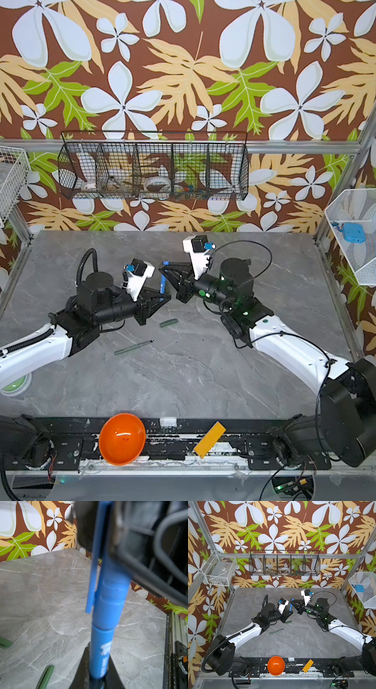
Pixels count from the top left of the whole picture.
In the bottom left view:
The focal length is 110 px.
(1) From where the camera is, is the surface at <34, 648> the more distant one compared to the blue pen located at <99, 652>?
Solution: Yes
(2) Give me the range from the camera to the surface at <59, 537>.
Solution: 599 mm or so.
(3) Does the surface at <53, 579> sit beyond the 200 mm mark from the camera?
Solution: Yes
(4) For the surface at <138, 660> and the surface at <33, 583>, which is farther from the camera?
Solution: Probably the surface at <33, 583>.
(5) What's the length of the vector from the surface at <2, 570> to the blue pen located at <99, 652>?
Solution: Close to 501 mm.
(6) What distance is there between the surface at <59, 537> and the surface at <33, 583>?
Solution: Straight line: 327 mm.
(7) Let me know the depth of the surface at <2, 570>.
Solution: The camera is 399 mm from the surface at <2, 570>.
